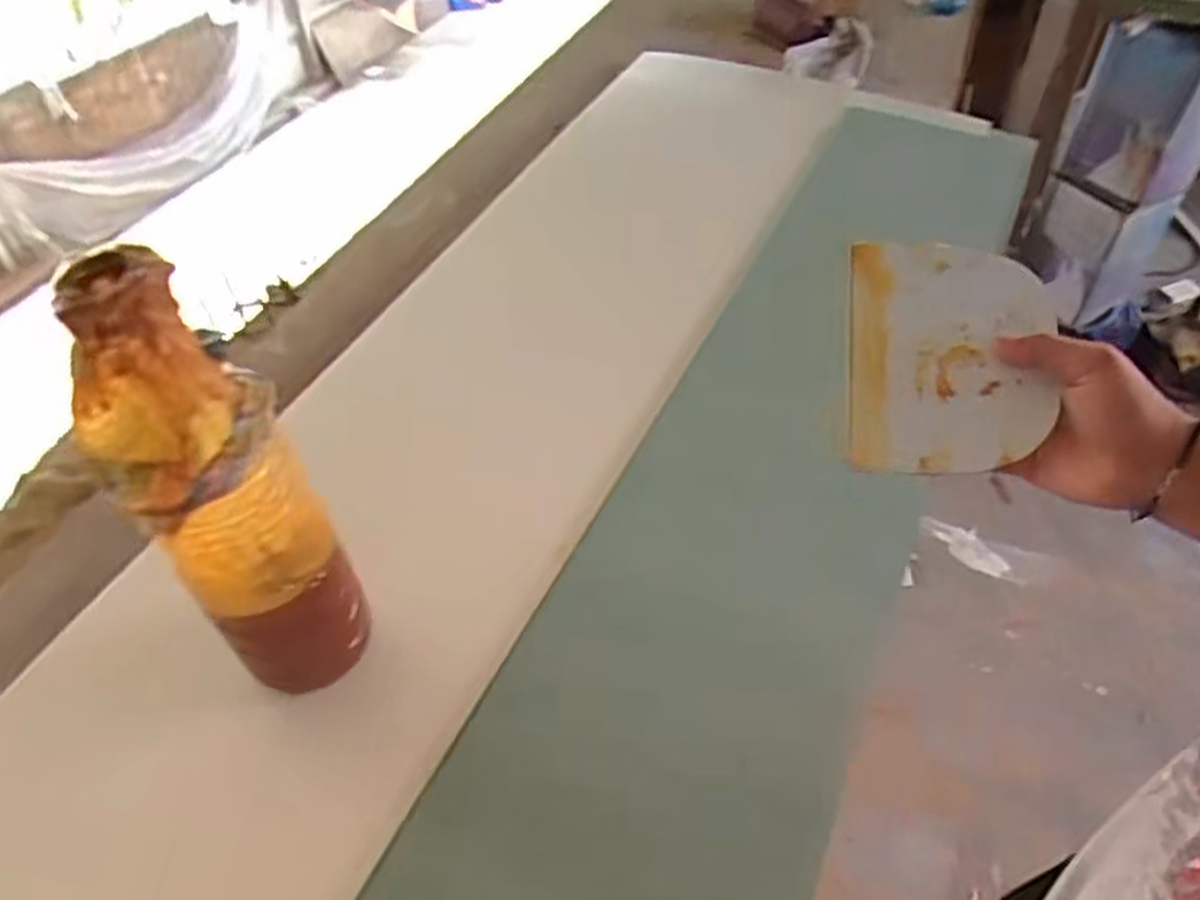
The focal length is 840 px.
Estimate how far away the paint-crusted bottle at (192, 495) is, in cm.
45.7
